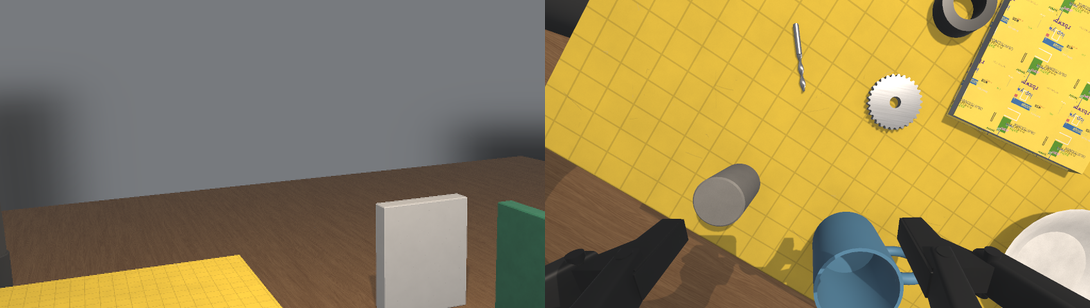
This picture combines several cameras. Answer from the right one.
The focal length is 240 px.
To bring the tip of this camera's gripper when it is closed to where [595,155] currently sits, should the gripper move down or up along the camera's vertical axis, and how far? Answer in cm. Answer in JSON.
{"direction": "up", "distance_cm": 2.9}

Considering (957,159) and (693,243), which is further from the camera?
(693,243)

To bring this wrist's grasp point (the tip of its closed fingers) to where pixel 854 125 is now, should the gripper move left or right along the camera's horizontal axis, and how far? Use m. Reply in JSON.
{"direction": "right", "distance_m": 0.050}

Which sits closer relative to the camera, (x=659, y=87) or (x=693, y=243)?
(x=659, y=87)

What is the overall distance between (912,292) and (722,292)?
3.629 ft

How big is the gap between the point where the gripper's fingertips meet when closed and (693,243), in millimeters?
1181

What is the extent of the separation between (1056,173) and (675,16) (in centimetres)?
44.4

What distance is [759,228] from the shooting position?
271 mm

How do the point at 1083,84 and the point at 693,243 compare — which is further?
the point at 693,243

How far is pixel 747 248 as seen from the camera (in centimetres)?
27.4

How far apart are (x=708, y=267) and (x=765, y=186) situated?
1059 mm

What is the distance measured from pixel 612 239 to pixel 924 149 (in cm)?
135.6

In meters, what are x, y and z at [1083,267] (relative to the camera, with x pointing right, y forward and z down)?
(0.318, 0.286, 0.136)

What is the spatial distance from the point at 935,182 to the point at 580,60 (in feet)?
1.29

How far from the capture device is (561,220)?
3.428 ft

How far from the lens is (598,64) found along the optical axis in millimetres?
242

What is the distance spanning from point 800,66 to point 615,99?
19.3 cm

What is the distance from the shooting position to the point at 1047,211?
0.916ft

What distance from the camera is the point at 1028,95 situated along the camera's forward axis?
244mm

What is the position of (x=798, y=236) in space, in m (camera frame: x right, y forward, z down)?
(-0.022, 0.274, 0.094)

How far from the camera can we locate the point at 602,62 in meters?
0.24

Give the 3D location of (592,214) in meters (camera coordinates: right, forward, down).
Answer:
(-0.980, 1.045, 0.265)

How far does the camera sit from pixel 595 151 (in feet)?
0.83

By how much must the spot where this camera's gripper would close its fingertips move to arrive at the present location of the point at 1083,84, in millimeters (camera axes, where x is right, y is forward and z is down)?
(282, 146, -102)

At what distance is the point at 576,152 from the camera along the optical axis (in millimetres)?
253
